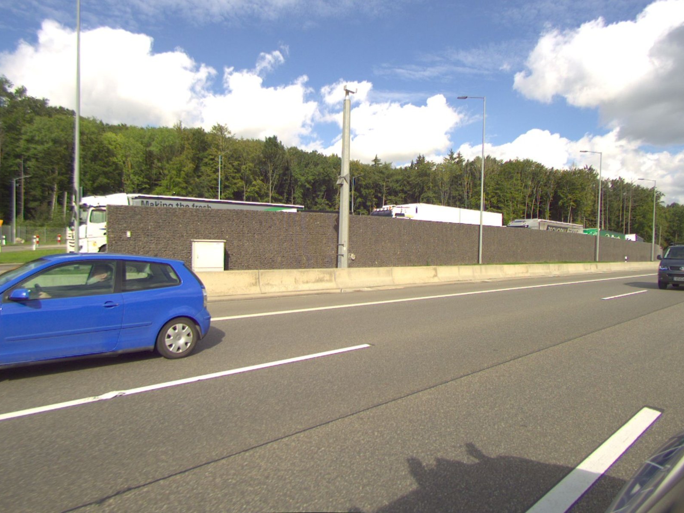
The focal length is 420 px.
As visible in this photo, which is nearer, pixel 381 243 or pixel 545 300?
pixel 545 300

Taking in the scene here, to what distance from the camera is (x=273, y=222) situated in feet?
64.3

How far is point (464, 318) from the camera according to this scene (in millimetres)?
9870

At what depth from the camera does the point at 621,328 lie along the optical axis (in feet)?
28.7

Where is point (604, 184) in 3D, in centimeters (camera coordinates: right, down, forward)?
(2919, -780, 4909)

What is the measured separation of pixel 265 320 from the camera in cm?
898

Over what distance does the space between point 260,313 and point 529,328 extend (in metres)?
5.83

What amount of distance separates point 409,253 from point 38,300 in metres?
22.7

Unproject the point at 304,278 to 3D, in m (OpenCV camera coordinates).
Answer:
(-1.39, 0.77, 15.65)

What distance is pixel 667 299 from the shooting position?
14.8 meters

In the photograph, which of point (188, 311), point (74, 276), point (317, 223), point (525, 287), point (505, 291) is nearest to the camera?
point (74, 276)

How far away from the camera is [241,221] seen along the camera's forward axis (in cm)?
1869

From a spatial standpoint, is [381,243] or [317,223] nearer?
[317,223]

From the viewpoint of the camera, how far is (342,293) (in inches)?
593

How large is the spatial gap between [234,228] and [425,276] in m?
9.30

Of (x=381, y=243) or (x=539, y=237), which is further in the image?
(x=539, y=237)

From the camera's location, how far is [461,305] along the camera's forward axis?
480 inches

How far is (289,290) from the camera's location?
1478 centimetres

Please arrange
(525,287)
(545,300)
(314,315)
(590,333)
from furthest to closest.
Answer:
(525,287) > (545,300) > (314,315) > (590,333)

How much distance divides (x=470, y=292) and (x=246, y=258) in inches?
377

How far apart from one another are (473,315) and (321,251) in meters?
11.8

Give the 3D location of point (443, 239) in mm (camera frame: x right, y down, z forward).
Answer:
(6623, -1105, 28405)

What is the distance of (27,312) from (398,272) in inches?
631
